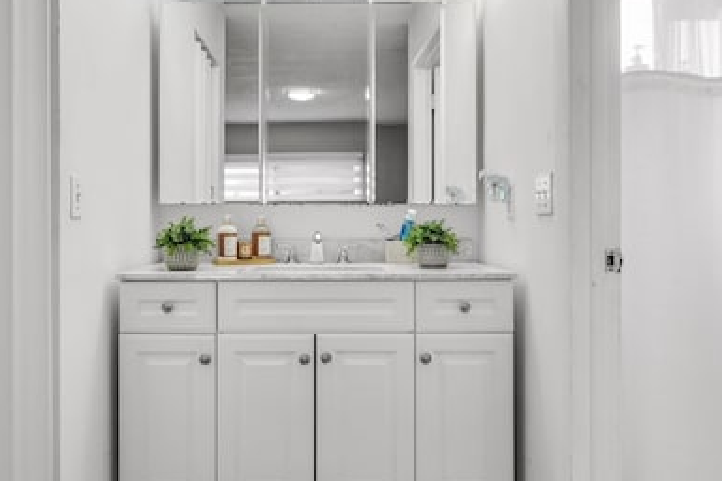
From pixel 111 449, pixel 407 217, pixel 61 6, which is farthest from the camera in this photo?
pixel 407 217

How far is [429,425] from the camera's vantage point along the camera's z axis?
2258mm

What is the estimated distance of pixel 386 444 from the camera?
226 centimetres

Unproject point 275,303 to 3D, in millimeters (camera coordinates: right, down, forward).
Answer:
(-268, 195, 2265)

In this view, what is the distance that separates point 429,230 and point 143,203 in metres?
1.03

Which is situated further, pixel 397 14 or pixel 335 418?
pixel 397 14

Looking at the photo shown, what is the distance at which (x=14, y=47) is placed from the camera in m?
1.31

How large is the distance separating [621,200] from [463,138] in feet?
3.39

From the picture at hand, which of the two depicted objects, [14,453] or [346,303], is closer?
[14,453]

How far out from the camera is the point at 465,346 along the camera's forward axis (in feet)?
7.47

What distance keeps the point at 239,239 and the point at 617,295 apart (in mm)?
1497

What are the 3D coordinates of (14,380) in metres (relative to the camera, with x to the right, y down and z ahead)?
(-0.62, 0.25, 1.28)

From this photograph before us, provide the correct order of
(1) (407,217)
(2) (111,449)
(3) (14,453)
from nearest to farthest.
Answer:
(3) (14,453) → (2) (111,449) → (1) (407,217)

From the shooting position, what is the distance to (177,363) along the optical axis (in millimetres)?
2219

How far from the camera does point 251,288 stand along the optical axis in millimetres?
2258

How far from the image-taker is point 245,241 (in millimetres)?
2844

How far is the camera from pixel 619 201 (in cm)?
180

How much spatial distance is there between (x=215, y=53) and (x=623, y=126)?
159 cm

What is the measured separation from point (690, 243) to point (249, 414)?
52.2 inches

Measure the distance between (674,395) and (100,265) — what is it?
5.25ft

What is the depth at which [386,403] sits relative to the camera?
2261 millimetres

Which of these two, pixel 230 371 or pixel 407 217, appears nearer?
pixel 230 371

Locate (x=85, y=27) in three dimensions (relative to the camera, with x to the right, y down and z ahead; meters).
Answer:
(-0.77, -0.59, 1.97)
